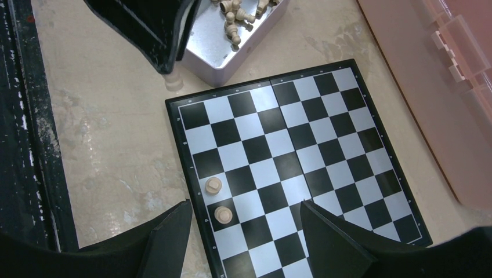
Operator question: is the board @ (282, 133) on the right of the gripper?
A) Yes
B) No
A) Yes
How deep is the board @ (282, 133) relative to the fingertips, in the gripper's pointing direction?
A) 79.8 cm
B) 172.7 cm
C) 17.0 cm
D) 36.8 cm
C) 17.0 cm
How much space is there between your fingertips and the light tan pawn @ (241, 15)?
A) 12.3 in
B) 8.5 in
A) 12.3 in
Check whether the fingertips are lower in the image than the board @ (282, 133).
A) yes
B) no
A) yes
